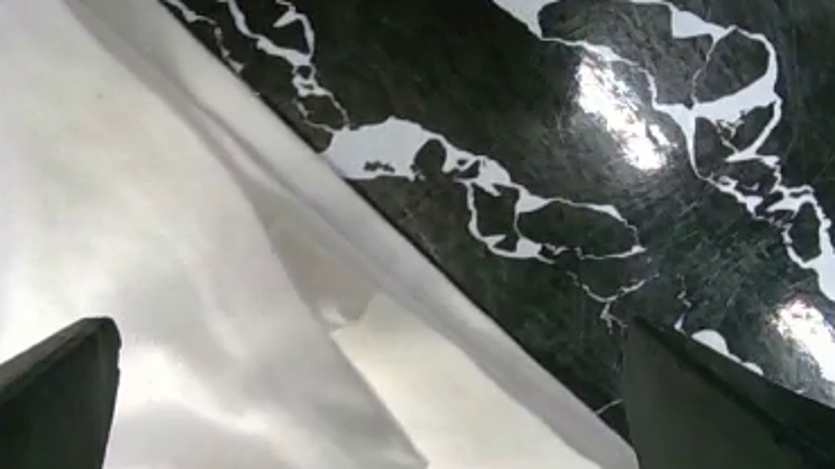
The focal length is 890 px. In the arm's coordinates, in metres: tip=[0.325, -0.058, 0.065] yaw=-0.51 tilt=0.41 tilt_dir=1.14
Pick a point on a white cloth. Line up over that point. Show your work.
White cloth: pixel (346, 461)
Spot straight below the gripper: (377, 196)
Offset right in the image ≈ -0.009 m
Offset up in the image ≈ -0.077 m
Image right, in the arm's axes = (cos(yaw), sin(yaw)) = (cos(-0.51), sin(-0.51)) = (0.873, -0.488)
Image up, in the arm's axes = (-sin(yaw), cos(yaw)) = (0.488, 0.873)
Move = offset right · image right + offset up · image up = -0.009 · (0.873, -0.488) + (-0.077) · (0.488, 0.873) = (-0.045, -0.063) m
New position = tip + move = (0.325, -0.058) + (-0.045, -0.063) = (0.280, -0.121) m
Length of the move = √((-0.045)² + (-0.063)²) = 0.077 m
Lined up before moving (within 0.02 m)? 0.077 ≥ 0.02, so no
